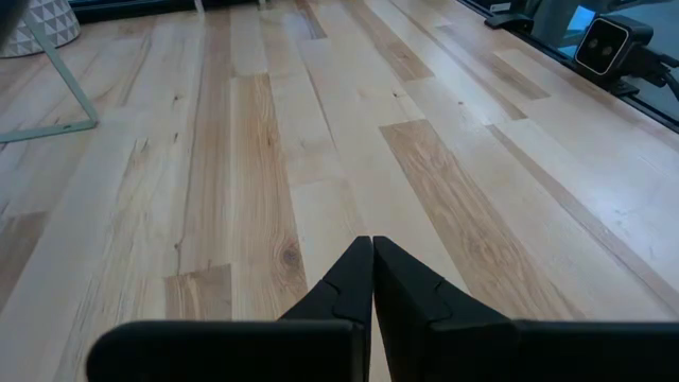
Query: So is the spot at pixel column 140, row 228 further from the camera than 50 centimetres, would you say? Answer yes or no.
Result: no
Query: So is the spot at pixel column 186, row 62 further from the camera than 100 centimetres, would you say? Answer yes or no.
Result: no
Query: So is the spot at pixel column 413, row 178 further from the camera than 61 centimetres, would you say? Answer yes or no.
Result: no
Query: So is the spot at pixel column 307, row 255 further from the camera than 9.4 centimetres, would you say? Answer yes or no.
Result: yes
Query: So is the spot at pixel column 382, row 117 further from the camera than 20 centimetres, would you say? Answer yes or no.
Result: yes
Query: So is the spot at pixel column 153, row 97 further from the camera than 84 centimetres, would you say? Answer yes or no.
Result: no
